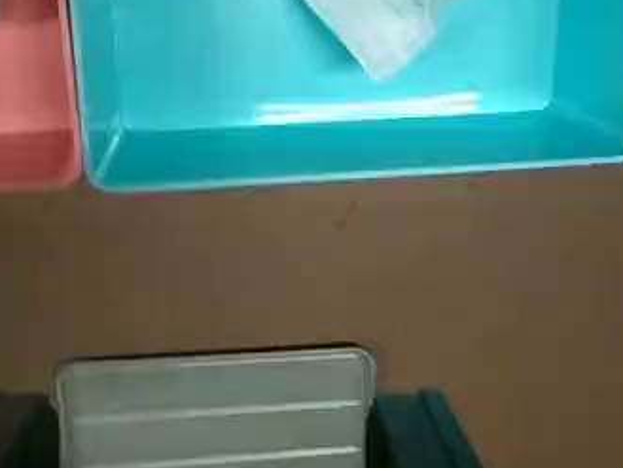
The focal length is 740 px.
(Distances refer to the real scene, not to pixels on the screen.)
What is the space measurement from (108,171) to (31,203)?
0.365 ft

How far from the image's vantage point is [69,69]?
36.5 centimetres

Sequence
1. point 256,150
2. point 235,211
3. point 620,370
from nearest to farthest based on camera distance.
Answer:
point 256,150 < point 235,211 < point 620,370

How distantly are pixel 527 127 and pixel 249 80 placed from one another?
0.621 feet

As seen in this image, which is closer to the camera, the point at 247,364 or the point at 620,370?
the point at 247,364

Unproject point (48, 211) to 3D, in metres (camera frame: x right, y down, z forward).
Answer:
(-0.182, -0.016, 0.494)

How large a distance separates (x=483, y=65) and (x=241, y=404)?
0.31 meters

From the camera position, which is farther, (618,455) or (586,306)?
(618,455)

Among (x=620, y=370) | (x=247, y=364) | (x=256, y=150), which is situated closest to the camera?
(x=256, y=150)

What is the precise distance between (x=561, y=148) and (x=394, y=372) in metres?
0.22

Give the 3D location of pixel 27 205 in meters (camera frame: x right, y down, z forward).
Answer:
(-0.195, -0.019, 0.491)

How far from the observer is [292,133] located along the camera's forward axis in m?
0.48

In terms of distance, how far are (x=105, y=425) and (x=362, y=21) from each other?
0.35 m

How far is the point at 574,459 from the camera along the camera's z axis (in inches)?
25.20

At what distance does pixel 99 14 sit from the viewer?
1.381 feet

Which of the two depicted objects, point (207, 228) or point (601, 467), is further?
point (601, 467)

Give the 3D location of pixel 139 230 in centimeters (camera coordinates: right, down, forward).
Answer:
(-12.1, -0.3, 50.9)

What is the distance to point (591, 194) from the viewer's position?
555mm

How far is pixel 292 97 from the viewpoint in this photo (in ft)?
1.62

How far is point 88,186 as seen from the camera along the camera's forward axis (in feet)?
1.62

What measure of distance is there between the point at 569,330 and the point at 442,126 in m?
0.21

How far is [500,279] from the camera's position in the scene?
1.862 feet

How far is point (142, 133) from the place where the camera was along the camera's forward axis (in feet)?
1.59
